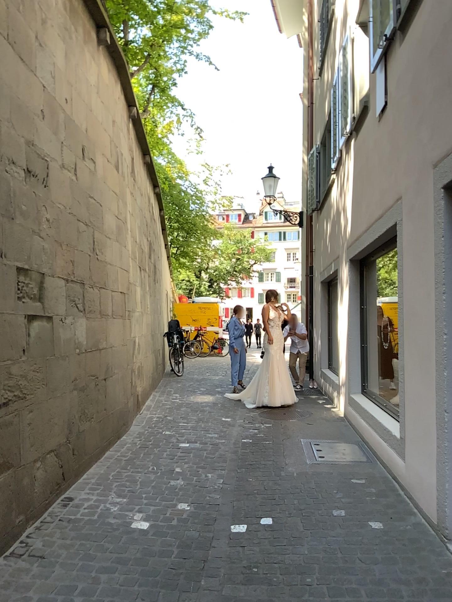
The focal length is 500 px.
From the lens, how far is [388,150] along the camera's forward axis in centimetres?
412

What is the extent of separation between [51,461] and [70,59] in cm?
342

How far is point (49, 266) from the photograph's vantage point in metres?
3.68

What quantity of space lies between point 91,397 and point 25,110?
2.46 metres

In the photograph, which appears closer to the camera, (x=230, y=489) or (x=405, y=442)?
(x=405, y=442)

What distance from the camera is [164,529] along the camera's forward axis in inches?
125

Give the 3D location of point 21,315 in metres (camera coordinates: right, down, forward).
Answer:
(-1.29, 0.10, 3.16)

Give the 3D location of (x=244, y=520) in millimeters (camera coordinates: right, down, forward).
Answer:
(118, 1457, 3314)

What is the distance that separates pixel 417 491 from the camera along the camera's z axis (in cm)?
333

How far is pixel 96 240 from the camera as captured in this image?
4918mm

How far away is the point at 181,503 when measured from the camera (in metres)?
3.60

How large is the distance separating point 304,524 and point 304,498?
435 mm

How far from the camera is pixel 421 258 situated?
3.14m

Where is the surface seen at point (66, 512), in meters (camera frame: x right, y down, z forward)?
(-1.08, 1.43, 3.35)

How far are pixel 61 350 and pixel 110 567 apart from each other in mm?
1675

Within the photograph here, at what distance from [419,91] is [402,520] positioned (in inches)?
110

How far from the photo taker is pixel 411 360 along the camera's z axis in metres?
3.48

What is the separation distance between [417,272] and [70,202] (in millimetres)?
2794

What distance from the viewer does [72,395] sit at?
13.3ft
